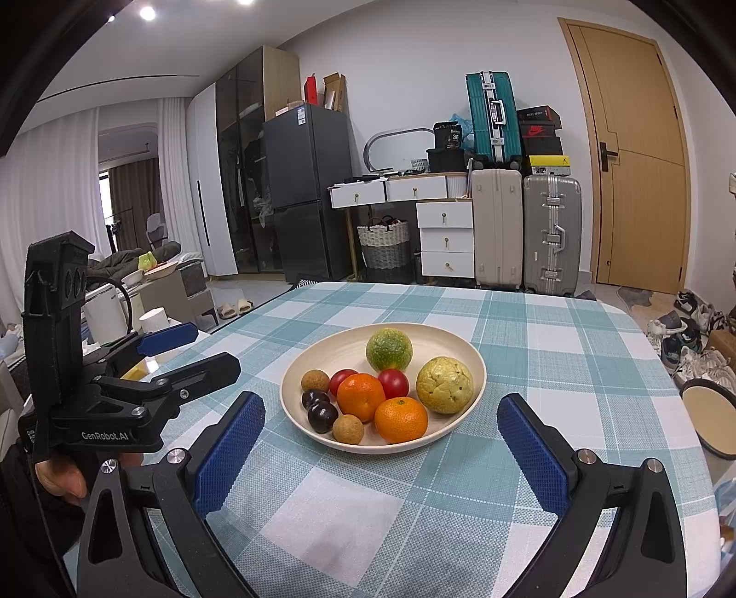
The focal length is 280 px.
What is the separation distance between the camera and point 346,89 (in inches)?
71.42

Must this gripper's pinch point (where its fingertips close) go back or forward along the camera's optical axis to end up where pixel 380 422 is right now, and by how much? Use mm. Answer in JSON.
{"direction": "forward", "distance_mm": 70}

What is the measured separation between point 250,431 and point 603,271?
2.305 m

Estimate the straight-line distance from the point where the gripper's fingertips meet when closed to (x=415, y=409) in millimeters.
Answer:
80

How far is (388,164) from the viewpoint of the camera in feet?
6.369

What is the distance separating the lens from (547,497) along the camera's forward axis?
0.199ft

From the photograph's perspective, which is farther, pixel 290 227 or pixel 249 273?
pixel 249 273

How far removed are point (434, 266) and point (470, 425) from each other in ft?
5.256

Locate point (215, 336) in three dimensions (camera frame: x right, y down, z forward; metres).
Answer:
(-0.295, 0.032, 0.441)

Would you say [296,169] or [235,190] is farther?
[235,190]

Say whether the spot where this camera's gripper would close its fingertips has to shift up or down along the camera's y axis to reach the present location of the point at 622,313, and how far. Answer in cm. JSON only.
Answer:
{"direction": "up", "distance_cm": 4.4}

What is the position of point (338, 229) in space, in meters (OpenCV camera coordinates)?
(-0.320, -0.670, 2.031)

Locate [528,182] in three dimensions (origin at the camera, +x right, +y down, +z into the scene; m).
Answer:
(0.804, -0.741, 1.261)

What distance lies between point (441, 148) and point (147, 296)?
1.709m

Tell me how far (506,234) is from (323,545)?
64.36 inches

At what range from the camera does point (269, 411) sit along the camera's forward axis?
25.8cm

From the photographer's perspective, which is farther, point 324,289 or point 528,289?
point 528,289

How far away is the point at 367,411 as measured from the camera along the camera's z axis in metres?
0.217

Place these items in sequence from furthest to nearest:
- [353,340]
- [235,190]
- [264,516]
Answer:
1. [235,190]
2. [353,340]
3. [264,516]

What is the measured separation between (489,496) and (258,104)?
280.0 cm

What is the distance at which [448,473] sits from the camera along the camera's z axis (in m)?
0.178

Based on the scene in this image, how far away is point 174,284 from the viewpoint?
1017mm

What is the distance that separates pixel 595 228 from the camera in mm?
1512

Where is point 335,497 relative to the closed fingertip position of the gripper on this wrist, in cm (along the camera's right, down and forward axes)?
(-3.3, 8.9, 3.9)

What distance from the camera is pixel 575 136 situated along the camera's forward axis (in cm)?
129.9

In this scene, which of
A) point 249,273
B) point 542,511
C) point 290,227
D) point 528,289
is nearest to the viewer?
point 542,511

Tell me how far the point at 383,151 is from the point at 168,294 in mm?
1784
